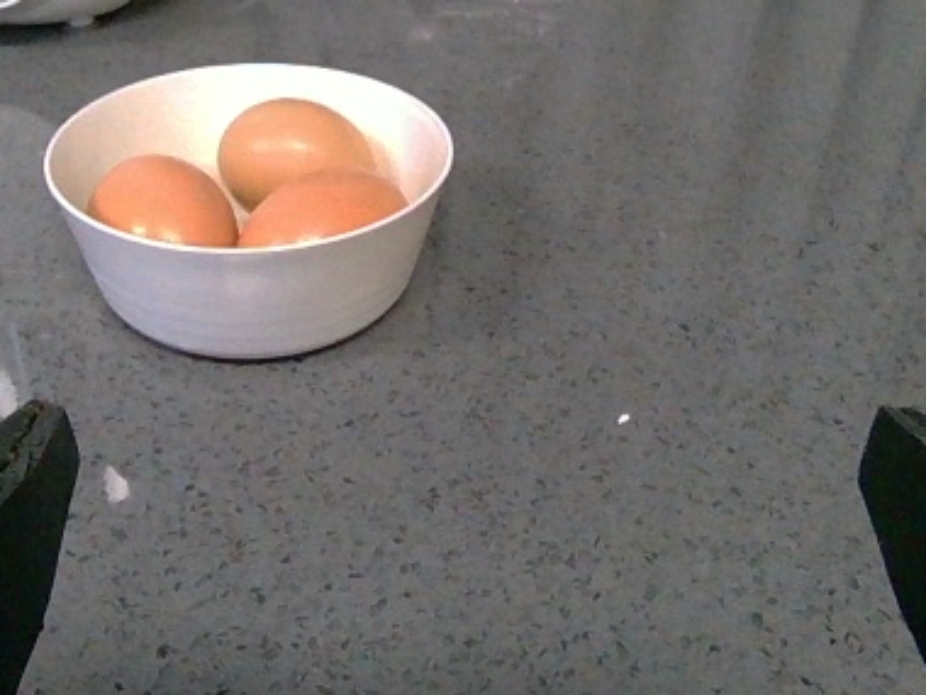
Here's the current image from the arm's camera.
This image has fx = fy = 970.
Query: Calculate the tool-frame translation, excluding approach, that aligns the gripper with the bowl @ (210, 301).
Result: 50 millimetres left, 75 millimetres down.
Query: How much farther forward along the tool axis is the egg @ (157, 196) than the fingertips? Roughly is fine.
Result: 159 millimetres.
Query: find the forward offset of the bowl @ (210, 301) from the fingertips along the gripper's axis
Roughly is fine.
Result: 129 millimetres.
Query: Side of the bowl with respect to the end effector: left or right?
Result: Left.
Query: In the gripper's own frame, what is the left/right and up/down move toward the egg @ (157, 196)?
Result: 68 millimetres left, 60 millimetres down.
